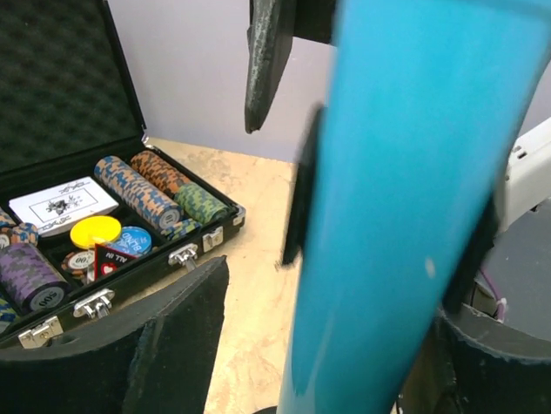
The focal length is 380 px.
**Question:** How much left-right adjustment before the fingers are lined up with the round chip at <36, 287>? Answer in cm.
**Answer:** Probably 24.4 centimetres to the left.

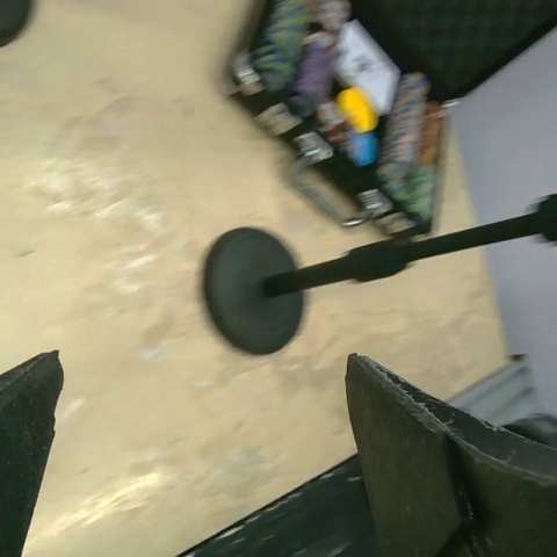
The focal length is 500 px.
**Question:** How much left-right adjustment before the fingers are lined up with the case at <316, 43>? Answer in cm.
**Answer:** Probably 9.3 centimetres to the right.

